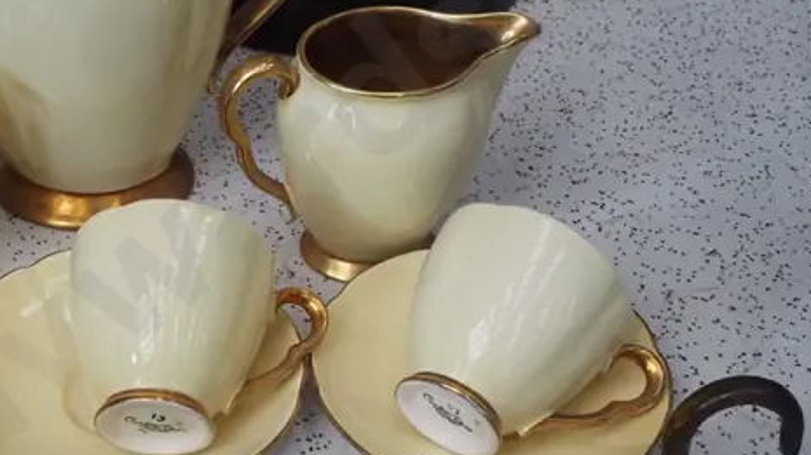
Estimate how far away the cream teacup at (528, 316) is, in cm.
53.4
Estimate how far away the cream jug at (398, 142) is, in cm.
58.0
